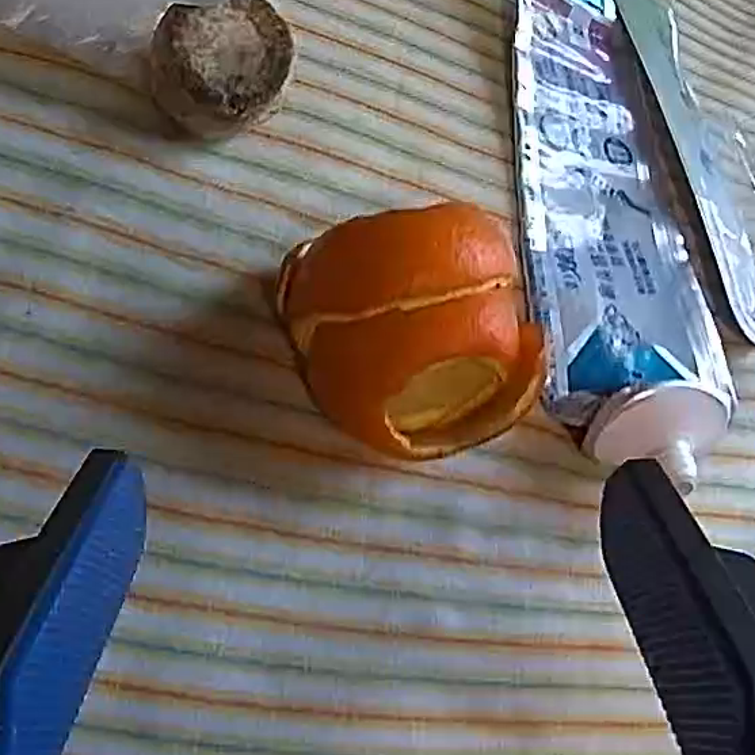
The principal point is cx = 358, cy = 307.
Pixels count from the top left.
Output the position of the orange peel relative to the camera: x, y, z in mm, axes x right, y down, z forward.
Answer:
(9, 13, 154)
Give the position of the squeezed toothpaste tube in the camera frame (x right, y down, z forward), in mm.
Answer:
(70, -17, 237)
